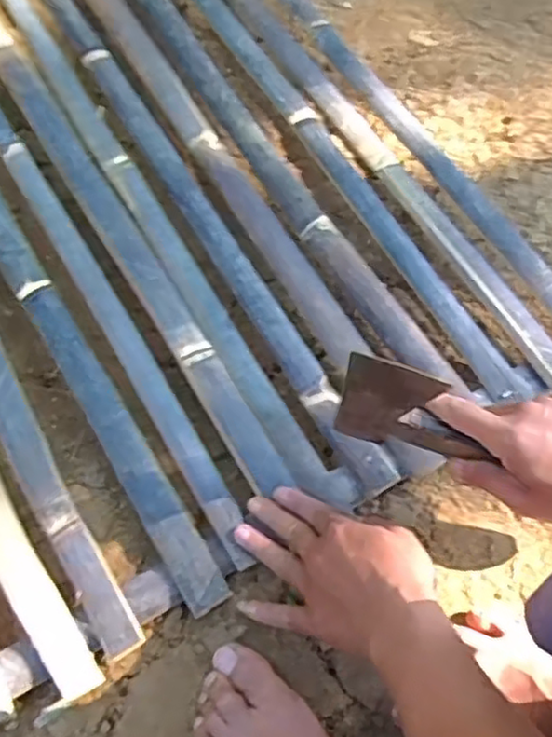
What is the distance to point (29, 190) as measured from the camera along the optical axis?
2.283ft

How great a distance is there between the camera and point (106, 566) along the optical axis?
54.7 centimetres

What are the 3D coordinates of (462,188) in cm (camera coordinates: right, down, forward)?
(19.8, -19.1, 71.5)

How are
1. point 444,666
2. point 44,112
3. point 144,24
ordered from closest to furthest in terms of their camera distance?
point 444,666
point 44,112
point 144,24

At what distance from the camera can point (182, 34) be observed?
32.18 inches

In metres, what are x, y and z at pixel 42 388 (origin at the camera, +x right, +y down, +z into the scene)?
(-0.227, 0.020, 0.649)

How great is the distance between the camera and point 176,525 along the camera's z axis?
55.1 cm

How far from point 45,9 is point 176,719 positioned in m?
0.837

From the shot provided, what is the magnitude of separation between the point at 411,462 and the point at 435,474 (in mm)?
23

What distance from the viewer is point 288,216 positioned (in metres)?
0.715

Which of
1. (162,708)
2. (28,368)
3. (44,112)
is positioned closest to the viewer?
(162,708)

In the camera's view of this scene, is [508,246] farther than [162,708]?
Yes

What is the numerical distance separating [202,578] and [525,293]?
17.08 inches

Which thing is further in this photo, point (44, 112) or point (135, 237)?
point (44, 112)

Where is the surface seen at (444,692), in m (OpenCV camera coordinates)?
(0.083, 0.160, 0.333)

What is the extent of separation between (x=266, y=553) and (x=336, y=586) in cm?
9.4

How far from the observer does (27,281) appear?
0.654 meters

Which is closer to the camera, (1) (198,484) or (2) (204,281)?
(1) (198,484)

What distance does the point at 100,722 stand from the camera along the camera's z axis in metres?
0.512

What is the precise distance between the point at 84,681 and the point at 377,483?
0.280 meters

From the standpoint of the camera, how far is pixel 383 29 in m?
0.884

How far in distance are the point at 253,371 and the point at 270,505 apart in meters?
0.128

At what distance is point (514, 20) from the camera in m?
0.905
